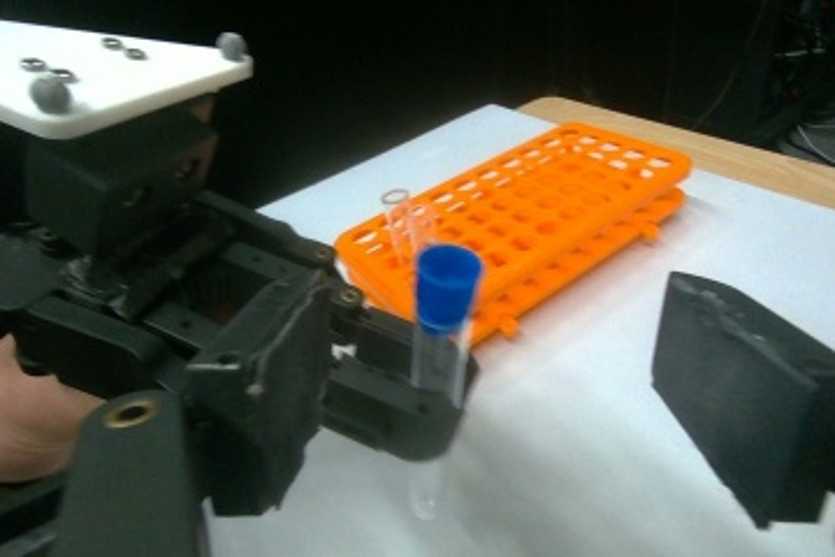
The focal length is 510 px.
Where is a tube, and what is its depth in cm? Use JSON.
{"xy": [439, 349], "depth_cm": 12.9}
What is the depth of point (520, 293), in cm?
32.1
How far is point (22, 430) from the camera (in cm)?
15.5
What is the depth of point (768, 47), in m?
1.31
